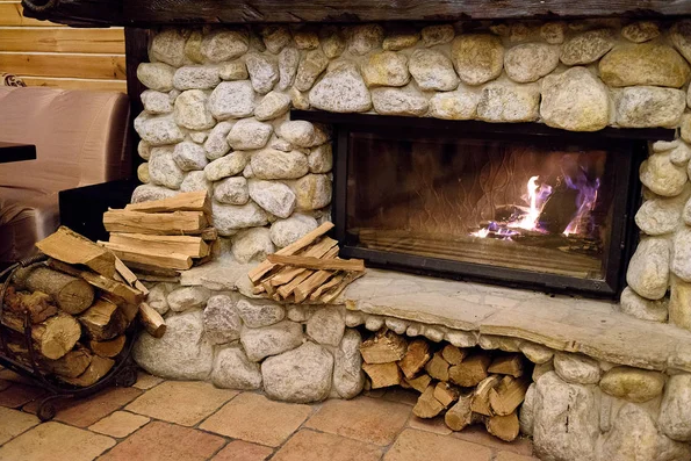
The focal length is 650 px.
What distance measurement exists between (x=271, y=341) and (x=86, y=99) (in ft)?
6.85

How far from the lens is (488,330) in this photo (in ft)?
7.03

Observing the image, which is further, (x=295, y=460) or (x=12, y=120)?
(x=12, y=120)

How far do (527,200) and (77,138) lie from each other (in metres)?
2.51

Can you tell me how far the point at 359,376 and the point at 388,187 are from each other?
81 centimetres

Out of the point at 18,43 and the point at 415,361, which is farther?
the point at 18,43

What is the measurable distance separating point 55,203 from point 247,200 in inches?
49.6

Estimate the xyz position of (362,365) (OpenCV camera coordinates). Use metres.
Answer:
(0.07, 0.51, 2.45)

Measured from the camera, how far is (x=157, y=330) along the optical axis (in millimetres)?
2559

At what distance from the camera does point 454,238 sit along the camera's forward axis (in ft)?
8.94

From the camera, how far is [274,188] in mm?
2645

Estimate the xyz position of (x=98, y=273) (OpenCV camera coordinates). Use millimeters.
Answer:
(-903, 157, 2374)

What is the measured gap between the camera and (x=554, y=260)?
8.24 feet

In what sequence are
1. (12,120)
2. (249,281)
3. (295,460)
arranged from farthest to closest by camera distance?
(12,120) → (249,281) → (295,460)

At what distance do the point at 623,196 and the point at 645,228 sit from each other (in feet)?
0.50

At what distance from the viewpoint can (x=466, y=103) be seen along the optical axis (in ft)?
7.56

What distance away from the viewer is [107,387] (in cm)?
258

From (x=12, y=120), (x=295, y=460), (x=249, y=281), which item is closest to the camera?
(x=295, y=460)

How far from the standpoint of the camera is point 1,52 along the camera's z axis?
4538 mm

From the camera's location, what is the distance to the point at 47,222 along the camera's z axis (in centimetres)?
329

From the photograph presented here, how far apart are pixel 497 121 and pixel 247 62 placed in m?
1.02

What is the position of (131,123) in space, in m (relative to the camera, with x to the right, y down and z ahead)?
(-1.22, -0.61, 3.72)

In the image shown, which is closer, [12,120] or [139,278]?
[139,278]
